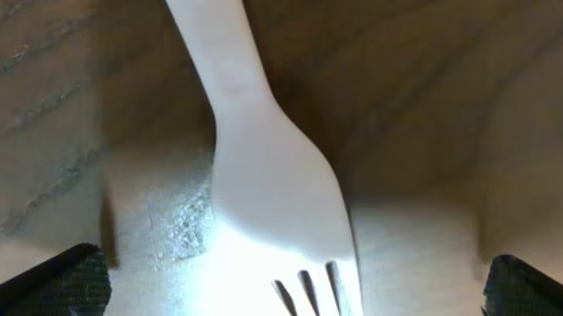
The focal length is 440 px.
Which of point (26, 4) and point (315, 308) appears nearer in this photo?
point (26, 4)

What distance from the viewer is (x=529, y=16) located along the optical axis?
0.083 metres

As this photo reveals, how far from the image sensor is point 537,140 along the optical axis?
0.092m

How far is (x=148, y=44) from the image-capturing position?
86mm

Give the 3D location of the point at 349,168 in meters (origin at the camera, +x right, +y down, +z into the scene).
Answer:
(0.015, 0.002, 0.095)

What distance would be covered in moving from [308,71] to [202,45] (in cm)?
2.2

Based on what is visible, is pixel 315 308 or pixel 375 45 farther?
pixel 315 308

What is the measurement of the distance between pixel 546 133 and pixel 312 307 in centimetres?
6.5

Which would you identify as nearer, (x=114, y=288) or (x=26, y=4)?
(x=26, y=4)

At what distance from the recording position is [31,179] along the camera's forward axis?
0.097 m

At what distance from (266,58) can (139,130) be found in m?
0.031

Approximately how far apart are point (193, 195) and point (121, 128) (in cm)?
2.1

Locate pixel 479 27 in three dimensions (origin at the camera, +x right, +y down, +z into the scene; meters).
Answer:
(0.039, -0.026, 0.084)

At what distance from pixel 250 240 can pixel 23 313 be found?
0.043m

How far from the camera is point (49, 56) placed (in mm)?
88

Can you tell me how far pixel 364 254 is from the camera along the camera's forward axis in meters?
0.102

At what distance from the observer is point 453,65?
3.42 inches

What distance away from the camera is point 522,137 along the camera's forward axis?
0.092 meters

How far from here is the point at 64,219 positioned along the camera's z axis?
0.329 ft

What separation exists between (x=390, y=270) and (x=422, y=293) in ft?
0.034

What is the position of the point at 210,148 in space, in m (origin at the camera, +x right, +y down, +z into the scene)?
(-0.015, -0.002, 0.094)
